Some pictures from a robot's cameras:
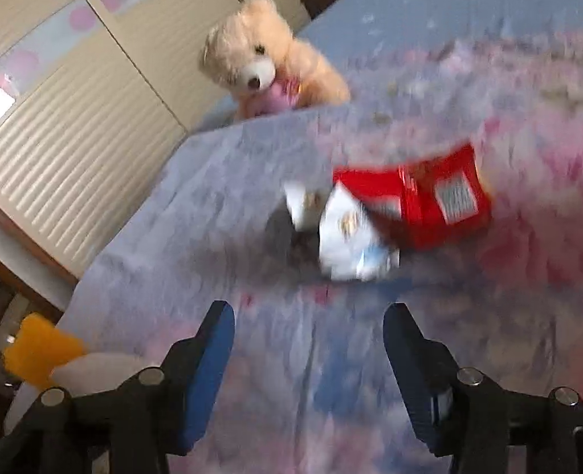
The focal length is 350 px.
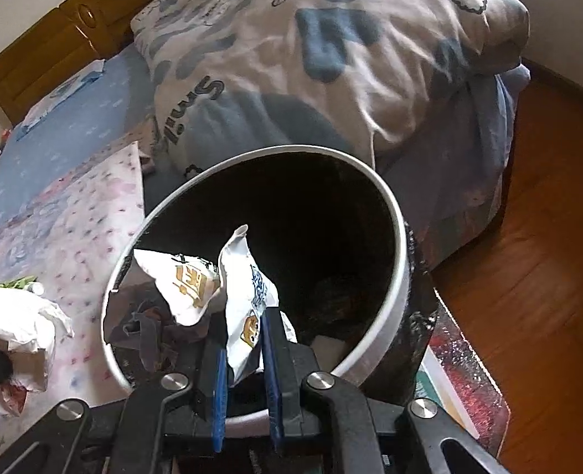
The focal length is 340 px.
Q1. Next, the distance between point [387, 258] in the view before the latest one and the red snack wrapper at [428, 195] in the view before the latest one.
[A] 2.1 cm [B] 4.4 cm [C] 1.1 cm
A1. B

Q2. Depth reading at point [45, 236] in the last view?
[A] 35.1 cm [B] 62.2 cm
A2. A

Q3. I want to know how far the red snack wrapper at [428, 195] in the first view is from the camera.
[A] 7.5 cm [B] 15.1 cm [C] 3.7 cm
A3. B

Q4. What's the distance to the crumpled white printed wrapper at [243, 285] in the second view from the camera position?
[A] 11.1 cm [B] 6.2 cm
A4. A

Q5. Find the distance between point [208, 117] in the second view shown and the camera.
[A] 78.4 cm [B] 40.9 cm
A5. B

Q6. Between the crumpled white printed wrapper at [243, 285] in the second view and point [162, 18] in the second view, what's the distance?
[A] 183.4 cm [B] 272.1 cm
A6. A

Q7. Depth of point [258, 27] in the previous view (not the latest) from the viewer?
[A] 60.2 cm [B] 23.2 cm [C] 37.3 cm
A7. C

